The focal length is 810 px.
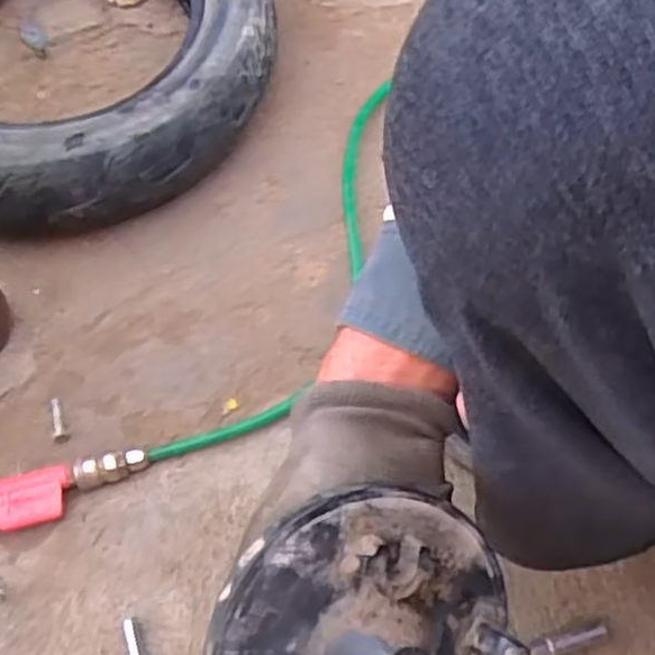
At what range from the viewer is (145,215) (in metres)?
0.660

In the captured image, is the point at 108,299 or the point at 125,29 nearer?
the point at 108,299

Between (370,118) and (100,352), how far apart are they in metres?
0.306

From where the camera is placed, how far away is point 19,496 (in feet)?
1.705

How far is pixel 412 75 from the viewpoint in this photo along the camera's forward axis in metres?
0.205

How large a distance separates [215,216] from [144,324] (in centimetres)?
11.2

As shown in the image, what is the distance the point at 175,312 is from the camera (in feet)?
2.045

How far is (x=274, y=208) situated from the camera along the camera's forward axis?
0.676m

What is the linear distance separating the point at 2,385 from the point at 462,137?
487 mm

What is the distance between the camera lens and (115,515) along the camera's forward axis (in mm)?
539

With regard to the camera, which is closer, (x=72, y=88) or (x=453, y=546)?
(x=453, y=546)

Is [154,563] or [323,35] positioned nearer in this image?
[154,563]

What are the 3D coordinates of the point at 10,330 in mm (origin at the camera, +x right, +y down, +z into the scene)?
(-244, 3, 606)

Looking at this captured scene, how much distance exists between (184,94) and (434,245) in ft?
1.515

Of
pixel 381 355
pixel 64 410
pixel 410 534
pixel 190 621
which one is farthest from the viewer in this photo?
pixel 64 410

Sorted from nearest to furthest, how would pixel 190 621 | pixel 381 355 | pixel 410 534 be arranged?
1. pixel 410 534
2. pixel 381 355
3. pixel 190 621

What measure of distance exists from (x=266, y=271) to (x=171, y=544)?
0.228 metres

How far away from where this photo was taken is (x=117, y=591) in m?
0.515

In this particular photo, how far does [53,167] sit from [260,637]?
0.421 m

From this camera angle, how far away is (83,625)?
1.661 ft

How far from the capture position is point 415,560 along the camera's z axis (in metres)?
0.304

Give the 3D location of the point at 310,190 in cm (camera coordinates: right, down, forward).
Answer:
(-1.5, -11.5, 68.8)

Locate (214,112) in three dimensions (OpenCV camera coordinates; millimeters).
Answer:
(-90, -168, 637)
